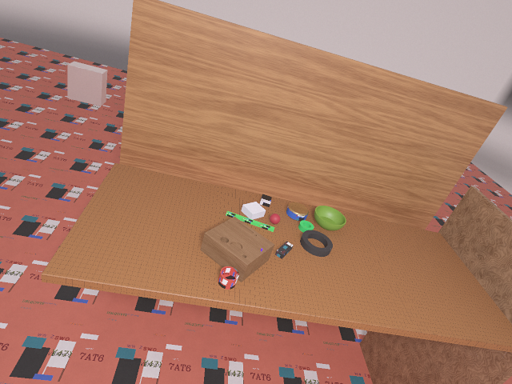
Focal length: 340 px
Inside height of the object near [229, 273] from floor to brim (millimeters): 28 millimetres
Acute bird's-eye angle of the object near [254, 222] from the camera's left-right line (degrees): 11°
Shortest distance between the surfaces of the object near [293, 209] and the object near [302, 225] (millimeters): 14 millimetres
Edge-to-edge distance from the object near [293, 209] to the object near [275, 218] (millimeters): 70 millimetres
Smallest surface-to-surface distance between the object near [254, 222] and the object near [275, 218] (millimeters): 21 millimetres
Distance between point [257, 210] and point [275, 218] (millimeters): 73 millimetres
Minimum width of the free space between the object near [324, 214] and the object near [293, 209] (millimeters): 22 millimetres
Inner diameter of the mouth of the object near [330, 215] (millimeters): 119 millimetres
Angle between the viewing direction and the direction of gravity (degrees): 60°
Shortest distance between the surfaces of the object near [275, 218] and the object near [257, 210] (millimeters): 26 millimetres
